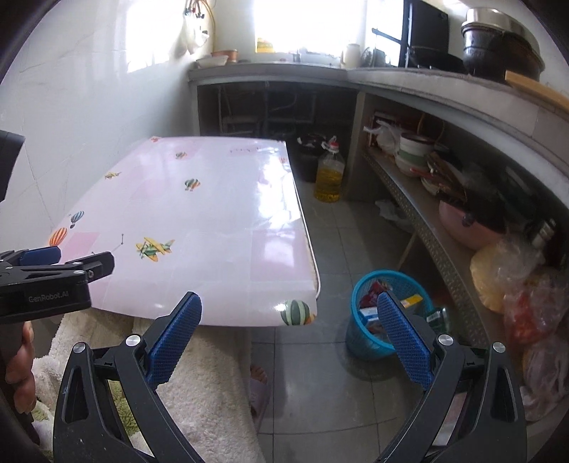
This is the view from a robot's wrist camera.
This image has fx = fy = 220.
Input: Tell me if the spot at 370,313 is beyond 70 centimeters from the camera. True or false?
Output: False.
Input: What's nearer the camera in this picture, the spot at 439,317 or the blue basket at 370,342?
Output: spot at 439,317
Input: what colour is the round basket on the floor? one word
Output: Blue
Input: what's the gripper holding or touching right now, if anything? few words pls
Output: Nothing, jaws are empty
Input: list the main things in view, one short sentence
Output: There's a table with a white patterned cover, a stone counter with pots on it, a lower shelf with bowls and plastic bags, a bottle of yellow liquid, a round basket on the tiled floor, and black gripper parts.
